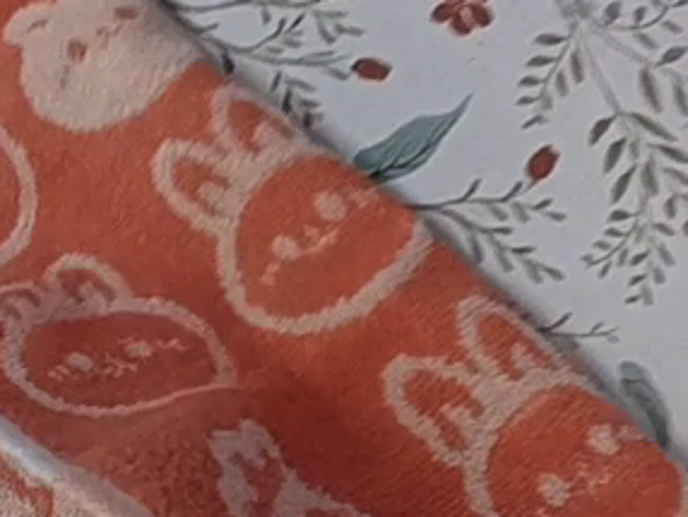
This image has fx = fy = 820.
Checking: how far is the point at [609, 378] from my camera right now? About 17.6 cm
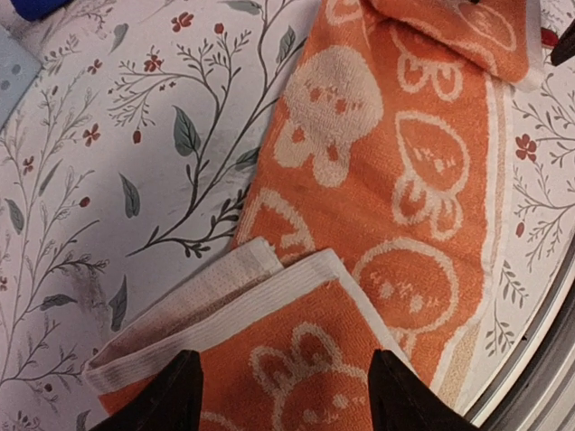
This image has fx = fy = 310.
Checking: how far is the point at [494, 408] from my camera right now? About 13.6 cm
